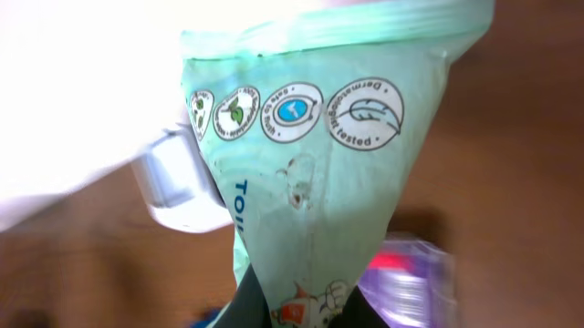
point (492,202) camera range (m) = 0.243
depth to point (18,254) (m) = 0.732
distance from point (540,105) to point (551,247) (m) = 0.113
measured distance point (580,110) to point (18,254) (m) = 1.067
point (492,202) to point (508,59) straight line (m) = 0.129
